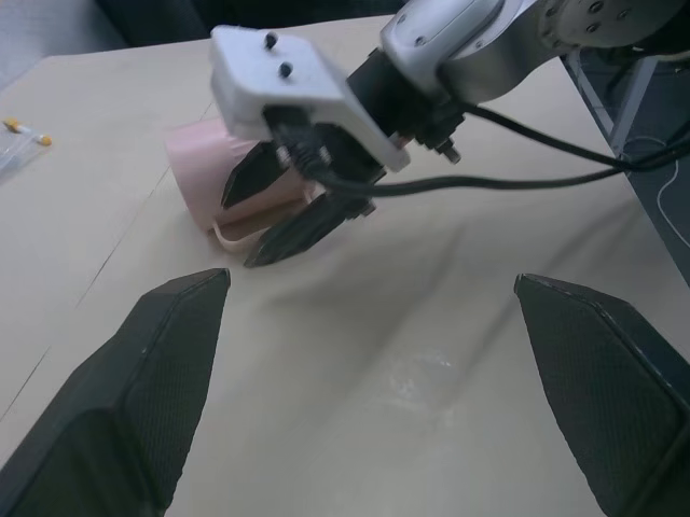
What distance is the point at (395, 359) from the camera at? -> 0.236 meters
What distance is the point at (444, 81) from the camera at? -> 0.215 meters
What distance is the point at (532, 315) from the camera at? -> 0.097 meters
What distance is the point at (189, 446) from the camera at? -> 0.075 meters
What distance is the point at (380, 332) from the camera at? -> 0.249 meters
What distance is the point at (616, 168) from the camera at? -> 0.305 meters
